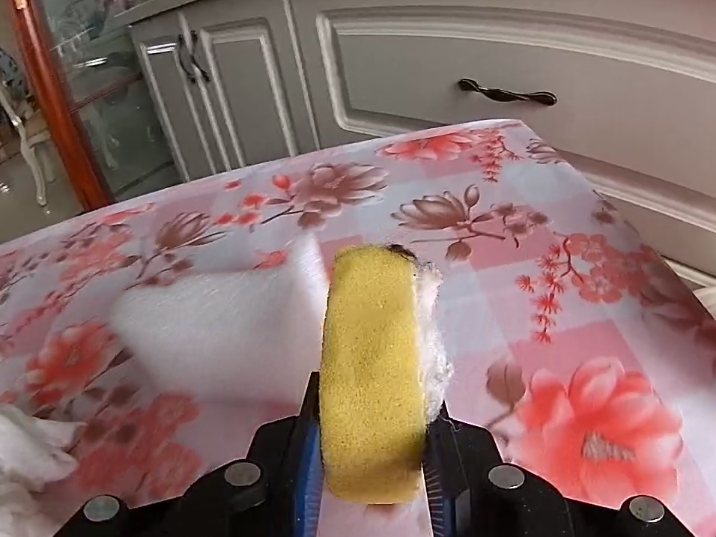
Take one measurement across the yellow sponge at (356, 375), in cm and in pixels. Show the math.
Actual size ≈ 2.3 cm
Endpoints: (320, 377), (419, 373)
Apparent size = √((419 − 320)² + (377 − 373)²) = 99 px
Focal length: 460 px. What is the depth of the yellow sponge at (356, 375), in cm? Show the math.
Distance = focal length × actual size ÷ apparent size = 460 × 2.3 ÷ 99 = 10.7 cm
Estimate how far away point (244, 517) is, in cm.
7.3
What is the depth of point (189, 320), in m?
0.175
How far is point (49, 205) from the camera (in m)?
2.209
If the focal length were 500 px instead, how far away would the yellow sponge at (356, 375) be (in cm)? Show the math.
Distance = focal length × actual size ÷ apparent size = 500 × 2.3 ÷ 99 = 11.6 cm
